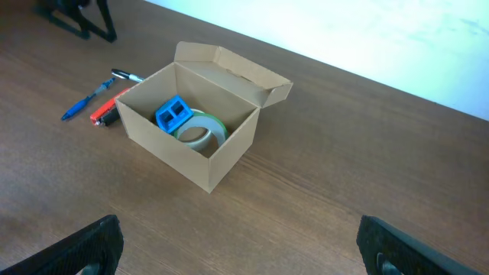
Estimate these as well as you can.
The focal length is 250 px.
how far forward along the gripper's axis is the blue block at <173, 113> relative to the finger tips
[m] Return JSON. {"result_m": 0.306}
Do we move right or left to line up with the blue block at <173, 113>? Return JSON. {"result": "left"}
